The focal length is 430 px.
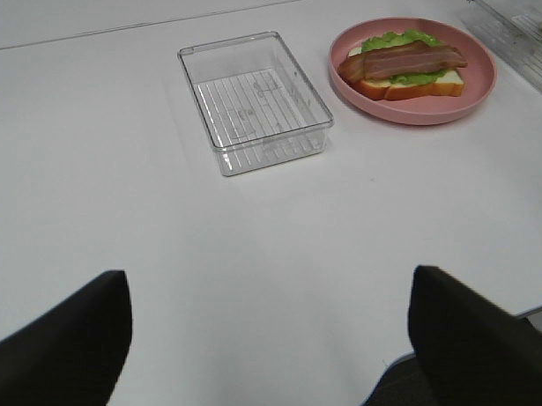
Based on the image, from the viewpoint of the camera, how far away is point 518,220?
43.9 centimetres

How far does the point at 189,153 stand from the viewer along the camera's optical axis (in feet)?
1.620

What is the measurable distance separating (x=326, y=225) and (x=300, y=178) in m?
0.067

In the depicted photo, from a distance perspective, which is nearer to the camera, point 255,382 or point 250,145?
point 255,382

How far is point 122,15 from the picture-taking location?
677 millimetres

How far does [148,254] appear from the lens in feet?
1.354

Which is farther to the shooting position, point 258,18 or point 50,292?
point 258,18

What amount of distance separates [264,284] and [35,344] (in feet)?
1.046

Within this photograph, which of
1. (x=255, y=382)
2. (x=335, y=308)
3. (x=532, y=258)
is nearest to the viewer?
(x=255, y=382)

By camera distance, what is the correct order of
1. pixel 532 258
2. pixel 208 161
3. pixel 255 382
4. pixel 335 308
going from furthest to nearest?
pixel 208 161 > pixel 532 258 > pixel 335 308 > pixel 255 382

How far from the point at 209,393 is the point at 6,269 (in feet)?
0.724

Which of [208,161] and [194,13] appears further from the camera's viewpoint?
[194,13]

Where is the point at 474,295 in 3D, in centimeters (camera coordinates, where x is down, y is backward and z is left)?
(2.1, -10.1, -4.6)

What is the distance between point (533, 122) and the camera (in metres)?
0.528

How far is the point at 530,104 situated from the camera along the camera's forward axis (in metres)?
0.549

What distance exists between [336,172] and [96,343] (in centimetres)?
39.9

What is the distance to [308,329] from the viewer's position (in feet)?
1.208

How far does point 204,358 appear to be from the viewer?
0.354 m

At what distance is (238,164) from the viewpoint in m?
0.466

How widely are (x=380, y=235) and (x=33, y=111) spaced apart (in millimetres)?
438

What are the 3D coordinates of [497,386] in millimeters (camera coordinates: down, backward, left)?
(34, -82, -42)

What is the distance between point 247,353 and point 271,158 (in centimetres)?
20.7

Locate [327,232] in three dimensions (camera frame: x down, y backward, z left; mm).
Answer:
(28, -428, -55)
